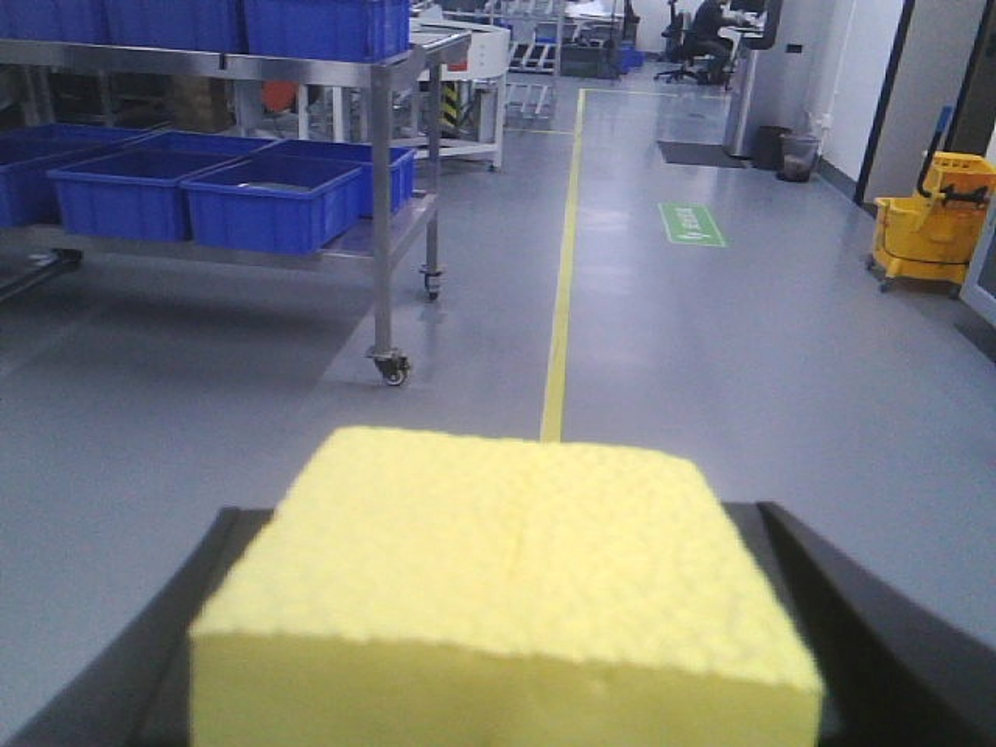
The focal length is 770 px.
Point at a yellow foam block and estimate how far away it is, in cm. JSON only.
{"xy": [508, 582], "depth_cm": 7.9}
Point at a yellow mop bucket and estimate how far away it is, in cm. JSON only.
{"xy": [931, 217], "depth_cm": 284.0}
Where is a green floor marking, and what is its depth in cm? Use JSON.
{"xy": [688, 224], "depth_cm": 373.6}
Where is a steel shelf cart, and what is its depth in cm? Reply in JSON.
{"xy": [380, 234], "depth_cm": 198.3}
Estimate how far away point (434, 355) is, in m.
2.368
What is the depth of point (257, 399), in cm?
208.0
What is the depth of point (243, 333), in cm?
244.5
